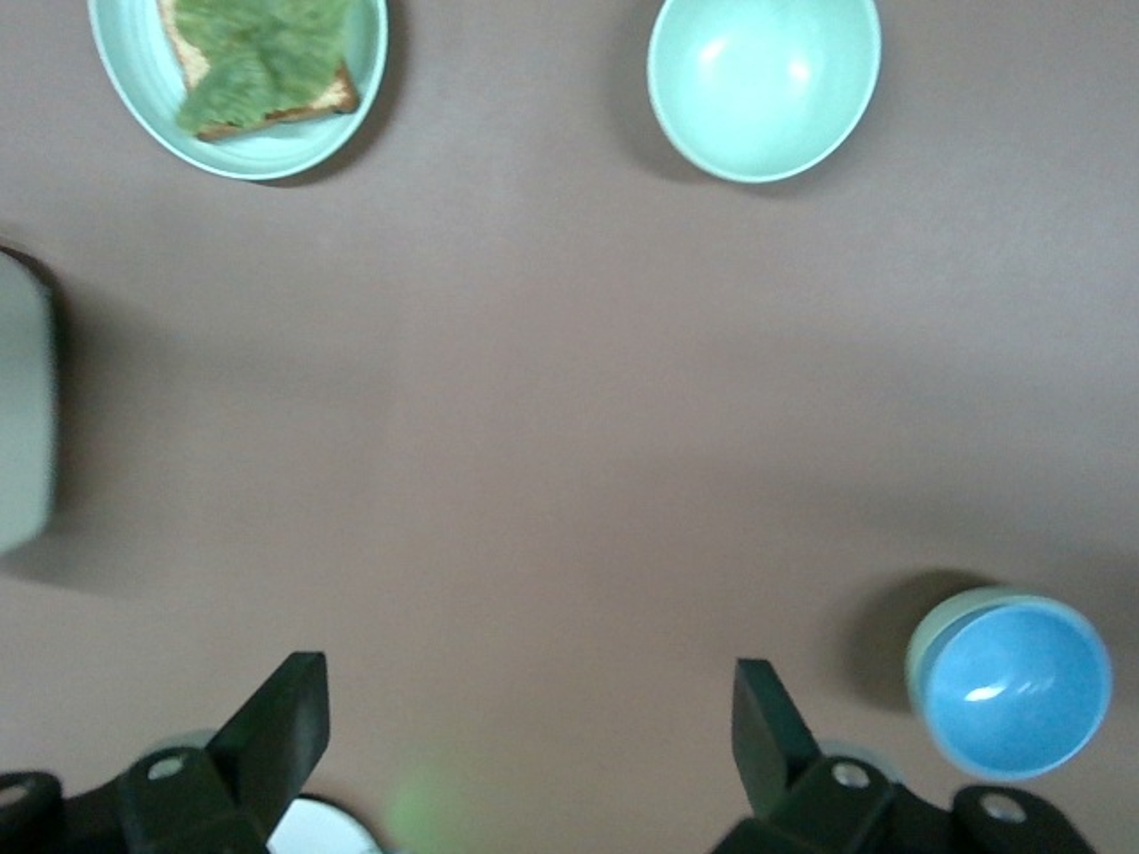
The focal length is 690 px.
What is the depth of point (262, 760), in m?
0.120
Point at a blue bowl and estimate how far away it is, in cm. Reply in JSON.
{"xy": [1018, 689], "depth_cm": 53.4}
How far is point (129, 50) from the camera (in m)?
0.465
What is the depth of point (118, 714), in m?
0.649
